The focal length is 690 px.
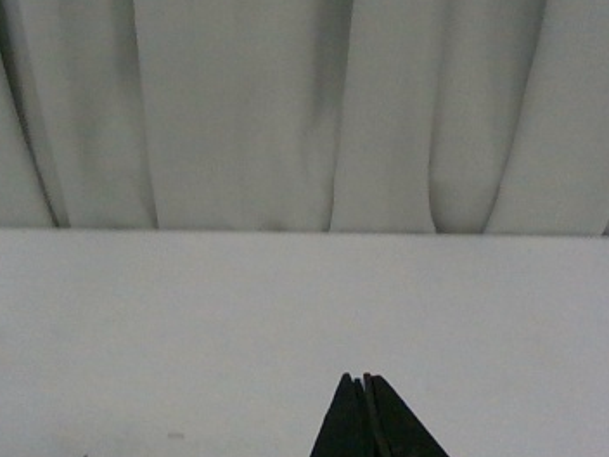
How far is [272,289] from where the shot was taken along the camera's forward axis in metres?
0.529

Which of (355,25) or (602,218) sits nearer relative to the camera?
(355,25)

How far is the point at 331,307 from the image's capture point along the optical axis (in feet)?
1.681

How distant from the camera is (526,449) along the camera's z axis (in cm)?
41.1

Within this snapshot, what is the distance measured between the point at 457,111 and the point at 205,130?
7.47 inches

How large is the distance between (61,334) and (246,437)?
164 mm

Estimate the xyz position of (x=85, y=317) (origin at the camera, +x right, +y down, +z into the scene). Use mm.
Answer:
(-161, 66, 500)

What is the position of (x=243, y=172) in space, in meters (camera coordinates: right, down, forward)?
(-0.049, -0.045, 0.550)

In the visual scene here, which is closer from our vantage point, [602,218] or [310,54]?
[310,54]

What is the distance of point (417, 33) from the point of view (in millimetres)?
469

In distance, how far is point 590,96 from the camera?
490mm

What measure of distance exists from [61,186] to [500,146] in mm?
357

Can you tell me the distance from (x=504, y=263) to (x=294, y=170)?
0.185m

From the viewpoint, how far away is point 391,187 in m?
0.556

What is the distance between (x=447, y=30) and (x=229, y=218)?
9.11 inches

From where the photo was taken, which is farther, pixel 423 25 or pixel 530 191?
pixel 530 191

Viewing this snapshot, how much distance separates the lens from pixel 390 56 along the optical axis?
0.478m

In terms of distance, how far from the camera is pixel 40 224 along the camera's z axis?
59.4 cm

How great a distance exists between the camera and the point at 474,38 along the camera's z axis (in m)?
0.484

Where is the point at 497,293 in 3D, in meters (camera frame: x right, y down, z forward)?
(0.146, 0.049, 0.529)

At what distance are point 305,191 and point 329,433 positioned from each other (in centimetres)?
48.4
